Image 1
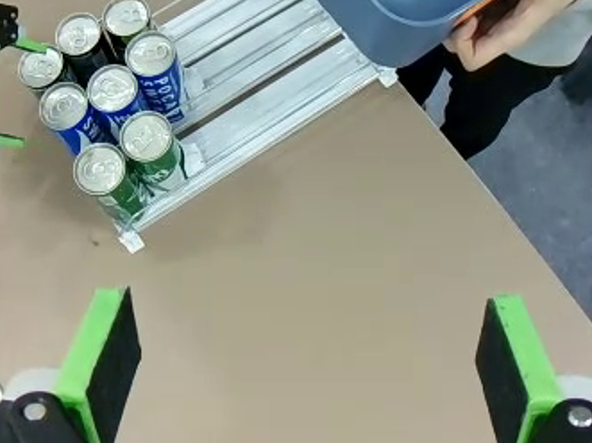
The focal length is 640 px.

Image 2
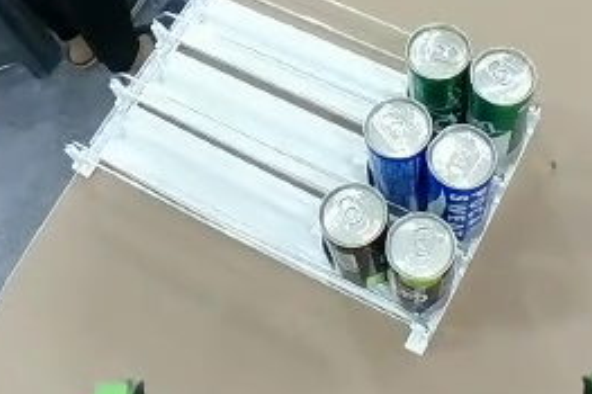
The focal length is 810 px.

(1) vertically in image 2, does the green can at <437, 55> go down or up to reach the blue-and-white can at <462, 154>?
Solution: down
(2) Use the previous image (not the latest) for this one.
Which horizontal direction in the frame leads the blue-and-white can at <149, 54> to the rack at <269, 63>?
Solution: right
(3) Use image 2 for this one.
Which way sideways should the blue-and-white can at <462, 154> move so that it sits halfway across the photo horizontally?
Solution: left
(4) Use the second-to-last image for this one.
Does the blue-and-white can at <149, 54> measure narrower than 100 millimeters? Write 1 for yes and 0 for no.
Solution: 1
